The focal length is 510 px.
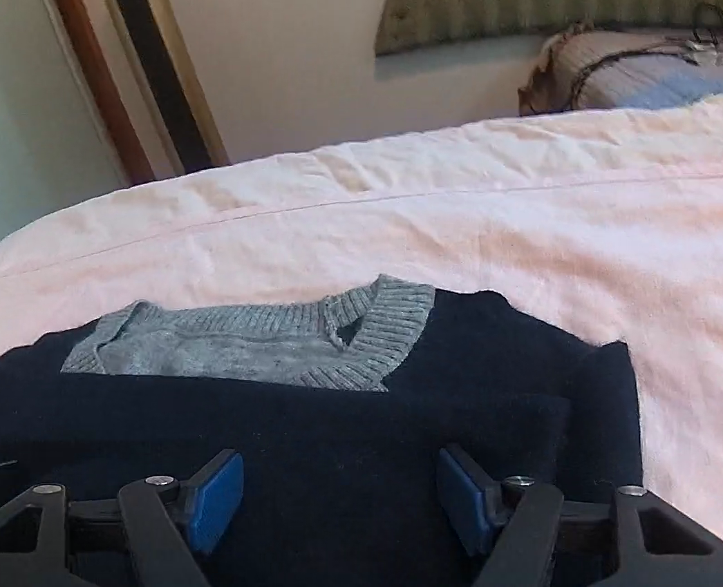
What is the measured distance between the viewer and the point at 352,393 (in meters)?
0.172

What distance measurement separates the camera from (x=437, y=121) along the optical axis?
118.9 centimetres

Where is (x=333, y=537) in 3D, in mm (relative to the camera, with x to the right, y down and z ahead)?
(-7, 63, 123)

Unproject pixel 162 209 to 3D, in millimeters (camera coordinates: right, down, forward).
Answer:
(-190, -83, 466)

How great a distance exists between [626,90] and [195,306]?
24.73 inches

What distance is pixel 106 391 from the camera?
8.74 inches

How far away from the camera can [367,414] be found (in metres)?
0.155

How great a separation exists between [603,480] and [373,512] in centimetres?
6.0

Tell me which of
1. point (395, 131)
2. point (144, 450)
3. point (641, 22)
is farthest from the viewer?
point (395, 131)

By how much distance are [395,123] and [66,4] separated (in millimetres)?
980

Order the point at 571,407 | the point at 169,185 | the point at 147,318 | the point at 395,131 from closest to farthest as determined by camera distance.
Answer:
the point at 571,407 < the point at 147,318 < the point at 169,185 < the point at 395,131

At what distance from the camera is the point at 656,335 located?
17.7 cm

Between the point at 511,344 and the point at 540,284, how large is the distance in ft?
0.155

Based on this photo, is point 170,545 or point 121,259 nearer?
point 170,545

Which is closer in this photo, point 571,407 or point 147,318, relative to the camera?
point 571,407

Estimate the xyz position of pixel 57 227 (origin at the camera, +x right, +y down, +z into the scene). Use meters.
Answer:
(-0.368, -0.088, 0.547)

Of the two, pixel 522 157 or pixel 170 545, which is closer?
pixel 170 545

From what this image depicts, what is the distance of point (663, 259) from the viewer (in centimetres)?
21.3

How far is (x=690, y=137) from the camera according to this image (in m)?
0.322

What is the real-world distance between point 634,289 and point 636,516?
15.2 centimetres

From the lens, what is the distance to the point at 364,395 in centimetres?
16.8

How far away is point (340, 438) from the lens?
0.150 metres
